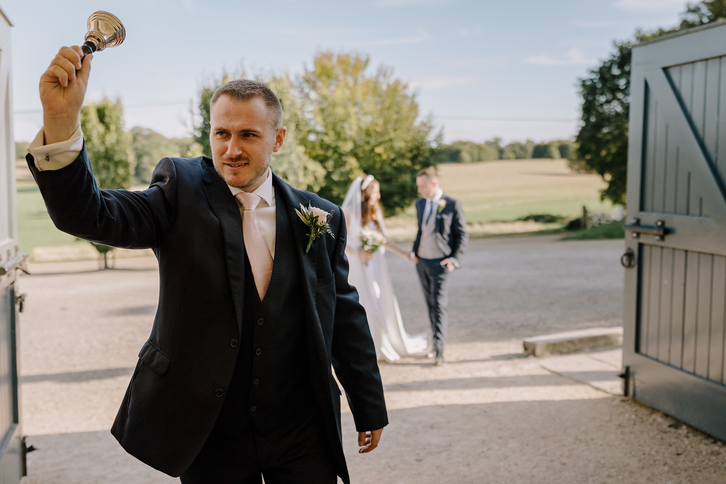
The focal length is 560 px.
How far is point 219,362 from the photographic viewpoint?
1.97m

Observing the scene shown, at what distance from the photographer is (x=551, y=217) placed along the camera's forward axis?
29.2 metres

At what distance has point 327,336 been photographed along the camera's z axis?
2.23m

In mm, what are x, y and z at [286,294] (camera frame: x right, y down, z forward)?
(-289, 197, 2117)

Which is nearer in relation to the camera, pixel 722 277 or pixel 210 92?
pixel 722 277

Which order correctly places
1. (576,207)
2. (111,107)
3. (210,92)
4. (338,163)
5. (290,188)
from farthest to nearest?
1. (576,207)
2. (338,163)
3. (111,107)
4. (210,92)
5. (290,188)

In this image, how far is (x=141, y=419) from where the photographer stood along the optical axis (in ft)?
6.53

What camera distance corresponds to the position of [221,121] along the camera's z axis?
6.63 ft

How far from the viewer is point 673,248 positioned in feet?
16.2

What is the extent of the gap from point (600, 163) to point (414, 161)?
872cm

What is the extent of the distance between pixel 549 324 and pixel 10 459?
24.1 feet

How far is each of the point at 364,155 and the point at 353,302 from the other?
22220 millimetres

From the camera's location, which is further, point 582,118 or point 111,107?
point 582,118

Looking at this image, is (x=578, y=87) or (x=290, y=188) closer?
(x=290, y=188)

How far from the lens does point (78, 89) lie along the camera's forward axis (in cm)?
154

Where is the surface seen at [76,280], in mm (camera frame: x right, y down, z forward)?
(-7077, 954, 13922)

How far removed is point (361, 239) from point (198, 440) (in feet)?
17.1

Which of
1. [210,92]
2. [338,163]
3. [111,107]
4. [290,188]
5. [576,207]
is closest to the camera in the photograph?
[290,188]

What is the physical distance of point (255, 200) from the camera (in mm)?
2182

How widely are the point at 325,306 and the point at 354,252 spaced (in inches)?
190

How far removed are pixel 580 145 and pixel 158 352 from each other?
2756cm

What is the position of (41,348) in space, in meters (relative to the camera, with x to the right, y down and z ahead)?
(-4.45, 1.48, 7.79)

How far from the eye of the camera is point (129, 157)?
15148mm
